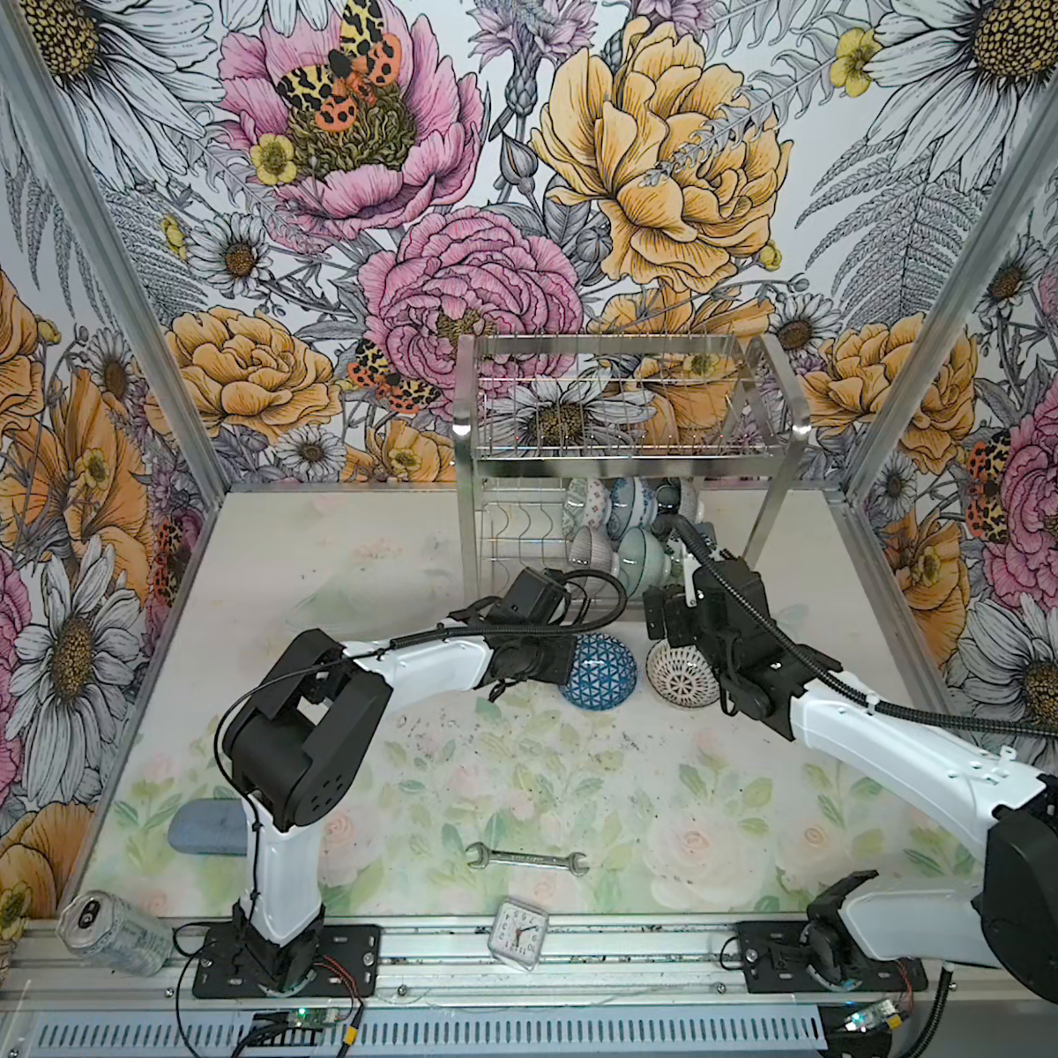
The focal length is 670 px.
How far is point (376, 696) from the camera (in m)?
0.507
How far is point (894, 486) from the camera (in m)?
1.172
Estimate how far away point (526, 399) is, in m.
1.125
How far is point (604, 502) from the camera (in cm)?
106.6
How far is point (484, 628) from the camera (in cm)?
70.8
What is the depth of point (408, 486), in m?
1.264
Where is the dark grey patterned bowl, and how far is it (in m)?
(666, 500), 1.141 m
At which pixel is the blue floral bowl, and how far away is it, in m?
(626, 491), 1.135 m
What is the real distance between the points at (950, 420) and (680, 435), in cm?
40.6
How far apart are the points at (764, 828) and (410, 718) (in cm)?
48.7
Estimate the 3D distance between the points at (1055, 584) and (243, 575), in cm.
114.7
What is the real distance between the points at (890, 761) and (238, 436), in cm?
107.5
